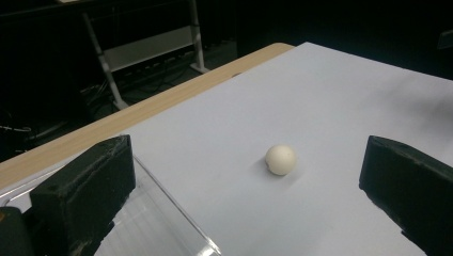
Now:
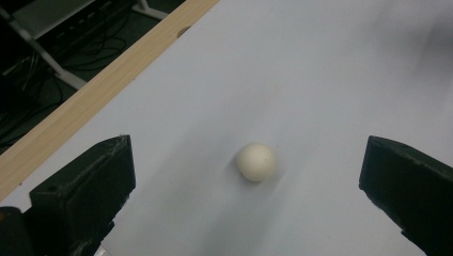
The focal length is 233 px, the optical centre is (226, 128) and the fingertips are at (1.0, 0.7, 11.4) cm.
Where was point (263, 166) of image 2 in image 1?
[286, 159]
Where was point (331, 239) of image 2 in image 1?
[335, 229]
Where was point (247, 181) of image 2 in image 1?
[272, 174]
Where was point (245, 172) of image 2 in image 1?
[270, 162]
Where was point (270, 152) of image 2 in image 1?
[293, 151]
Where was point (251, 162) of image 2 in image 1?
[276, 155]
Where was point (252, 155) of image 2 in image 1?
[278, 150]
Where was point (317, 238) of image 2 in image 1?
[323, 226]
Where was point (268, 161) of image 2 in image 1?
[291, 156]
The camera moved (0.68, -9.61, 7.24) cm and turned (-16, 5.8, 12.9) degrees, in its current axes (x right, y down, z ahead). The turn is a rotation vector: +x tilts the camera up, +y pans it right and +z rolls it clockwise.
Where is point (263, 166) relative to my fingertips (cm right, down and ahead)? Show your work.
Match in image 1: (286, 159)
Lens distortion: small
With the camera's turn undone = (286, 159) rotated by (16, -5.8, -12.9) degrees = (260, 83)
Parallax in y = 83 − 166 = -83 px
Pixels from centre = 83 − 128 = -45 px
Depth = (focal length × move down − pixels from centre × move ahead) / parallax = (233 × (-9.61) − (-45) × 7.24) / (-83) = (-2239.13 − (-325.8)) / (-83) = -1913.33 / (-83) = 23.1 cm
Right of the camera = (x − centre x) × depth / focal length = (263 − 226) × 23.1 / 233 = 3.7 cm
Down from the camera = (y − centre y) × depth / focal length = (166 − 128) × 23.1 / 233 = 3.8 cm
Offset = (right, down, depth) − fingertips = (3.7, 3.8, 23.1) − (1.0, 0.7, 11.4) = (2.7, 3.1, 11.7) cm
Between the fingers? no
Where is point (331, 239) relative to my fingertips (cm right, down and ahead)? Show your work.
Match in image 1: (335, 229)
Lens distortion: small
With the camera's turn undone = (335, 229) rotated by (16, -5.8, -12.9) degrees = (313, 135)
Parallax in y = 135 − 239 = -104 px
Pixels from centre = 135 − 128 = 7 px
Depth = (focal length × move down − pixels from centre × move ahead) / parallax = (233 × (-9.61) − 7 × 7.24) / (-104) = (-2239.13 − 50.68) / (-104) = -2289.81 / (-104) = 22.0 cm
Right of the camera = (x − centre x) × depth / focal length = (331 − 226) × 22.0 / 233 = 9.9 cm
Down from the camera = (y − centre y) × depth / focal length = (239 − 128) × 22.0 / 233 = 10.5 cm
Offset = (right, down, depth) − fingertips = (9.9, 10.5, 22.0) − (1.0, 0.7, 11.4) = (8.9, 9.8, 10.6) cm
Between the fingers? no
